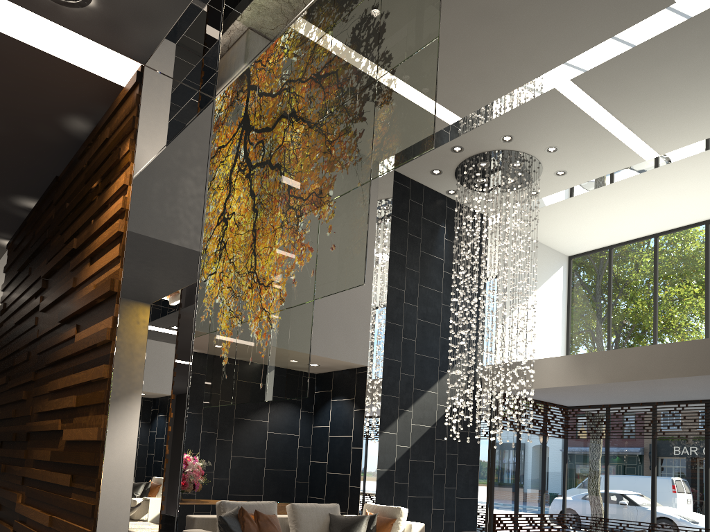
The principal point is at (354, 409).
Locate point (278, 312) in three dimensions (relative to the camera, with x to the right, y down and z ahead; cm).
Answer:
(-48, -61, 374)

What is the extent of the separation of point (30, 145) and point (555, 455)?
10.6 m

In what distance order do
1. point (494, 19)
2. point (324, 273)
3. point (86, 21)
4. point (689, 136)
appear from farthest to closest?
point (689, 136), point (494, 19), point (324, 273), point (86, 21)

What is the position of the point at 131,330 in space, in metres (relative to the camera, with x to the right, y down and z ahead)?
(-0.85, -0.30, 2.28)

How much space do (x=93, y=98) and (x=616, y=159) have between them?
8.06 metres

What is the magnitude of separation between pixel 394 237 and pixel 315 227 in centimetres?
597

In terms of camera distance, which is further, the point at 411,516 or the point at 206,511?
the point at 411,516

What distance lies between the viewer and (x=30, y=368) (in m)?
3.37

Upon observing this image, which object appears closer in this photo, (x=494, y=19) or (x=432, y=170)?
(x=494, y=19)

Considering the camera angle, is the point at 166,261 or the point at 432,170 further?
the point at 432,170

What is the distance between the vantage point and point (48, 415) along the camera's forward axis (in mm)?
2904

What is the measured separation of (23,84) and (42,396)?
142cm

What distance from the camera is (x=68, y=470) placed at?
8.23 ft

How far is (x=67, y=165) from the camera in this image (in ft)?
10.5

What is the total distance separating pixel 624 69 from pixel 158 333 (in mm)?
6797

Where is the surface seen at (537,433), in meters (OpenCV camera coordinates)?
(3.41, 0.46, 11.20)

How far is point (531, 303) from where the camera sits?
37.6 ft

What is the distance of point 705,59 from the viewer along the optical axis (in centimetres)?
650

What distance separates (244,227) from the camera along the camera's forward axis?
167 inches

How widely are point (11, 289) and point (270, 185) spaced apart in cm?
193

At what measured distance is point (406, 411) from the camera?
923cm

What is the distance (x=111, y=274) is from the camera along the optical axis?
234cm

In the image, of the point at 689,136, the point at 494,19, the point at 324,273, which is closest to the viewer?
the point at 324,273
